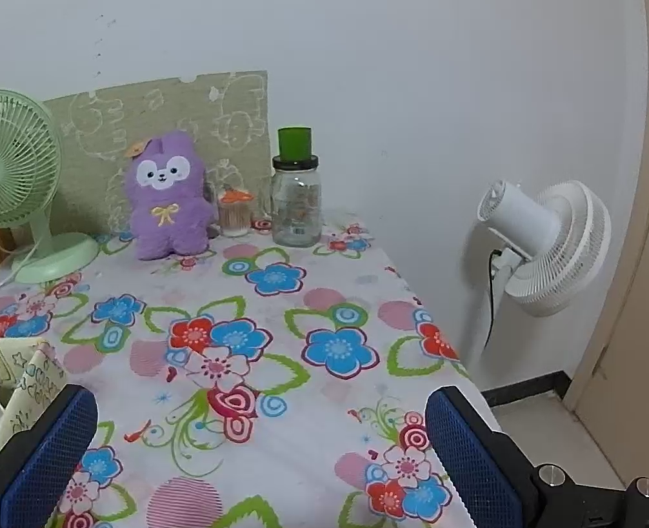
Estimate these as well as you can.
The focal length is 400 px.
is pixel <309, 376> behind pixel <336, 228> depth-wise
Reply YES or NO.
NO
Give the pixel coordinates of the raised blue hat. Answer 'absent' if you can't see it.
absent
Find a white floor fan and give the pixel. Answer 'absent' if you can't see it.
<548, 247>
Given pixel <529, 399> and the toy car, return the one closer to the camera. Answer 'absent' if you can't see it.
absent
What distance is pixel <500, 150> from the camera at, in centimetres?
81.3
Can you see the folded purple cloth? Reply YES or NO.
NO
